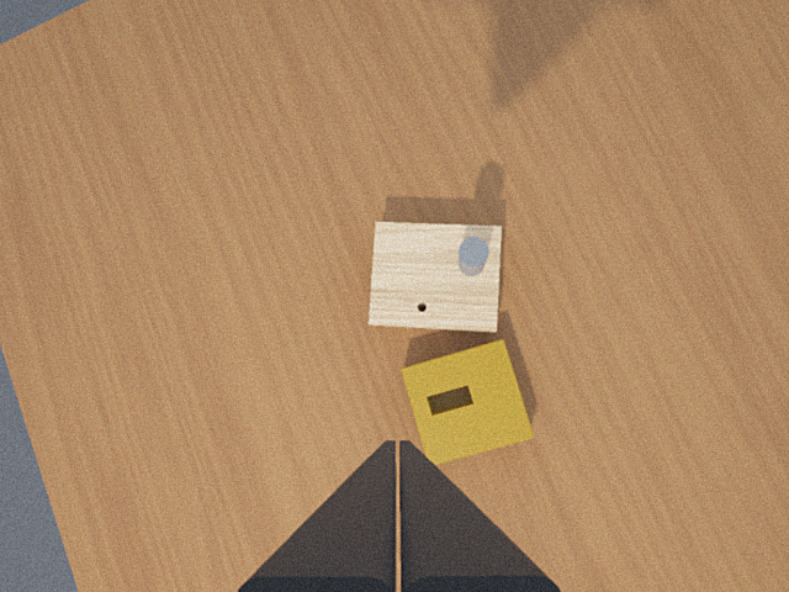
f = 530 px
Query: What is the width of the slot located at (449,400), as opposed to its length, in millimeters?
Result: 12
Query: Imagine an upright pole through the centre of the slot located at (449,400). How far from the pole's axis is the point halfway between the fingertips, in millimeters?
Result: 14
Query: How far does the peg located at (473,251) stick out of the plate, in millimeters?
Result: 42
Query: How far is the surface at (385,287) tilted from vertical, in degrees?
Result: 90
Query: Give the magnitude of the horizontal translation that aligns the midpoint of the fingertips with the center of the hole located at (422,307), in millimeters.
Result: 60
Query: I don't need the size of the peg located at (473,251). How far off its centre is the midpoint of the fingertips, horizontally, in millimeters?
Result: 93
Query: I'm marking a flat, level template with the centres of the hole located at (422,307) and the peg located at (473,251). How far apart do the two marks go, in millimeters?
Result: 42
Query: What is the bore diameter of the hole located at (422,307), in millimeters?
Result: 6
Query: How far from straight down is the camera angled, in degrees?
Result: 8
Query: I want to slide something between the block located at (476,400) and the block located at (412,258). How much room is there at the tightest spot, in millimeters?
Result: 6
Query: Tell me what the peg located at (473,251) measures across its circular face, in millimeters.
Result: 17
